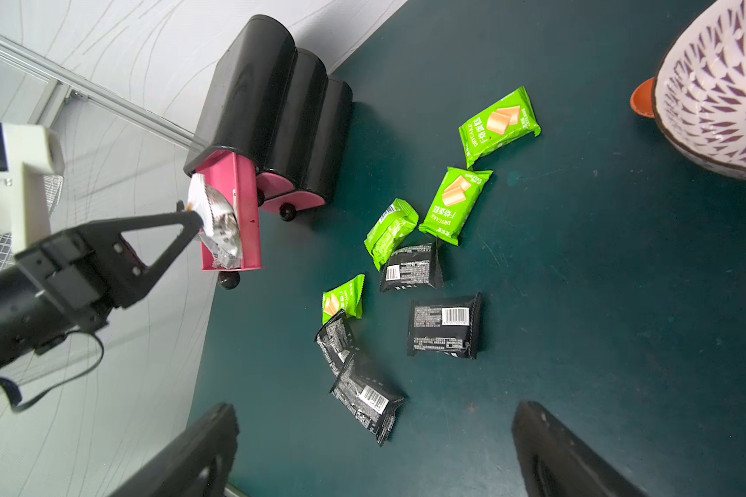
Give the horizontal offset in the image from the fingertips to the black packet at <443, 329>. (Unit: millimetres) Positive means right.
70
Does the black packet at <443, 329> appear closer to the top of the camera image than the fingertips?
yes
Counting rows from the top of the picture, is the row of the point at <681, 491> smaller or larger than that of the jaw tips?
larger
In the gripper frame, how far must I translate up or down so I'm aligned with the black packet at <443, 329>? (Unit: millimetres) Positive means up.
-95
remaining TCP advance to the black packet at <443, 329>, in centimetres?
16.0
